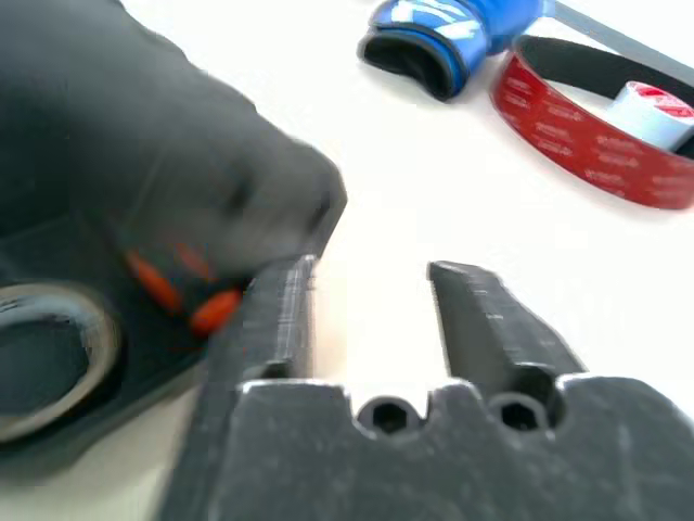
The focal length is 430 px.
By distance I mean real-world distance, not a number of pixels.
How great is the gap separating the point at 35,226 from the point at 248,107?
0.079 metres

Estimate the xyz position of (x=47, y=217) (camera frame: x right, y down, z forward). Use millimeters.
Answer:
(-94, -12, 135)

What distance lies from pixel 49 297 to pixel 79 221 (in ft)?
0.162

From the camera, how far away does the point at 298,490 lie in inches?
1.24

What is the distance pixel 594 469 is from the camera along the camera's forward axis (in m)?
0.033

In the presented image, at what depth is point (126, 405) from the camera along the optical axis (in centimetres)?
9.3

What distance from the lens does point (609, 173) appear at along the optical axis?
31.8cm

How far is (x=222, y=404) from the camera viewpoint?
0.145 feet

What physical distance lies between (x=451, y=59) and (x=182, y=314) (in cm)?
31.9

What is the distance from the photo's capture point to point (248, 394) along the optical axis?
4.1 cm

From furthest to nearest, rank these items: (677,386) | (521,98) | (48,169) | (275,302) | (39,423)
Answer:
(521,98), (677,386), (48,169), (39,423), (275,302)

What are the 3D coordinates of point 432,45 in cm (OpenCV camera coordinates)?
(6.7, -16.0, 32.5)

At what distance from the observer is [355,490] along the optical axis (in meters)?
0.031

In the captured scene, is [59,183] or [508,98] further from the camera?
[508,98]

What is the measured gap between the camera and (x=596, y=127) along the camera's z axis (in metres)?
0.306

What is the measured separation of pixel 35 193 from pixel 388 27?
28.8 cm

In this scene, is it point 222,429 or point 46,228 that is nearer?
point 222,429

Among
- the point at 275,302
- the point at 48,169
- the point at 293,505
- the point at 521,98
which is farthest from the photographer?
the point at 521,98

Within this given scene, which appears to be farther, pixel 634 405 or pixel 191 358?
pixel 191 358

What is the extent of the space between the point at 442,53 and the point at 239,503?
0.358 m

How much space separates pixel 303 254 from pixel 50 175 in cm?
9.2

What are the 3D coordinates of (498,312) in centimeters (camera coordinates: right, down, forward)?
(2.3, 0.8, 6.4)

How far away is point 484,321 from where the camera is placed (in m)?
0.063
